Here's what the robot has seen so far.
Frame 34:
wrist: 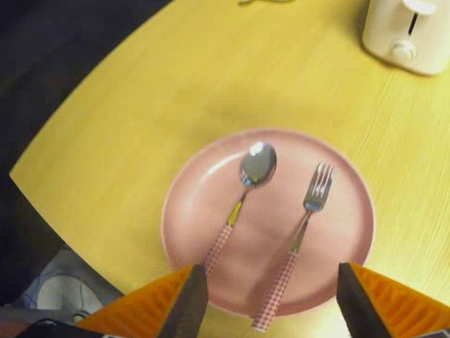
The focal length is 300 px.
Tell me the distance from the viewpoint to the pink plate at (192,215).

about 12.4 inches

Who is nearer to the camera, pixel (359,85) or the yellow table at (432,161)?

the yellow table at (432,161)

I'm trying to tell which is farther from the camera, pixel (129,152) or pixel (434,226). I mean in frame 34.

pixel (129,152)

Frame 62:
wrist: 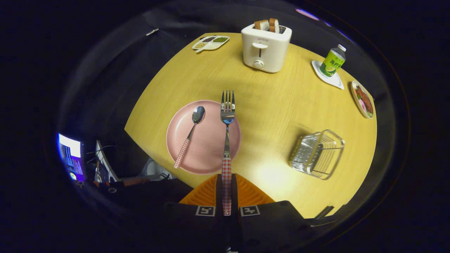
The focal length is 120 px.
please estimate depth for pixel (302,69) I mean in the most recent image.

about 12.0 inches

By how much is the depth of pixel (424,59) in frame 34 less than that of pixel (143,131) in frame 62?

2.1 inches

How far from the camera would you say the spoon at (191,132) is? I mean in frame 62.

about 12.0 inches

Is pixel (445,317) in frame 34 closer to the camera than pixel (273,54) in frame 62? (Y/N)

Y

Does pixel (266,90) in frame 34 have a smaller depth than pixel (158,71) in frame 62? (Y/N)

Y

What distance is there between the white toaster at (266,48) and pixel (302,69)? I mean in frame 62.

about 8.0 inches

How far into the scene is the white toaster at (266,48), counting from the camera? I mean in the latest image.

about 8.2 inches

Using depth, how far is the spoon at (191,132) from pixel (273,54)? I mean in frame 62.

about 13.2 inches

